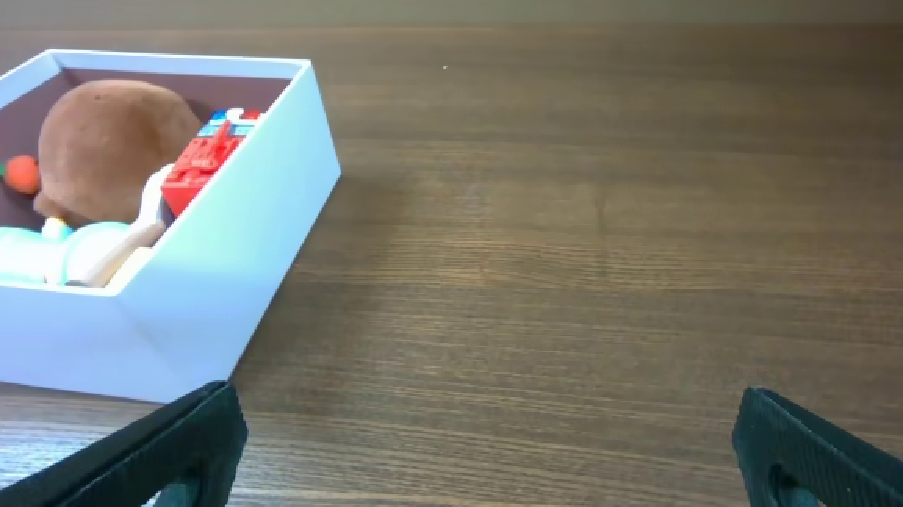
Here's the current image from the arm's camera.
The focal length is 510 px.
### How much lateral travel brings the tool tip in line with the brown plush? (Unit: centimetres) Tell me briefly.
Looks like 21.4 centimetres left.

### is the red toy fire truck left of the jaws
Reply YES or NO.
YES

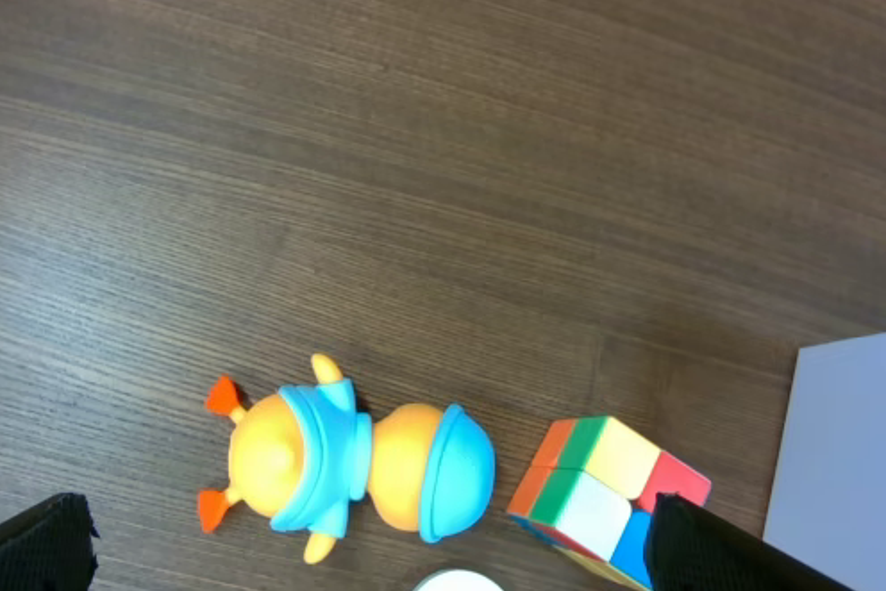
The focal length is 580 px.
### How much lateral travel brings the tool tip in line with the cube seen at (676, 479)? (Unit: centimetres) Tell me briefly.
Looks like 11.9 centimetres right.

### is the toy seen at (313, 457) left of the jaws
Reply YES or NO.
YES

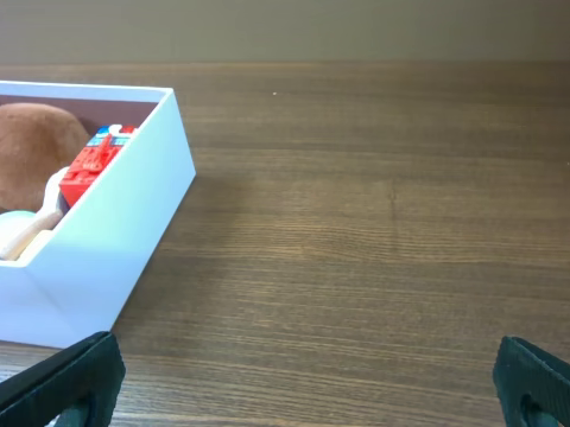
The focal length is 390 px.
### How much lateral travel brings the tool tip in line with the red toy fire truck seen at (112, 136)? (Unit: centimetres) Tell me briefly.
Looks like 15.7 centimetres left.

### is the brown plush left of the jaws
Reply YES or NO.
YES

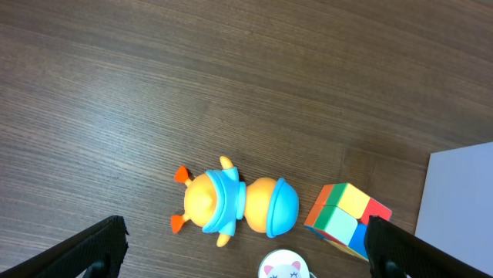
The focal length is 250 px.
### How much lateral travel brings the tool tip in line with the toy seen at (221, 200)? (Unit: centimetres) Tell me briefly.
Looks like 2.1 centimetres left.

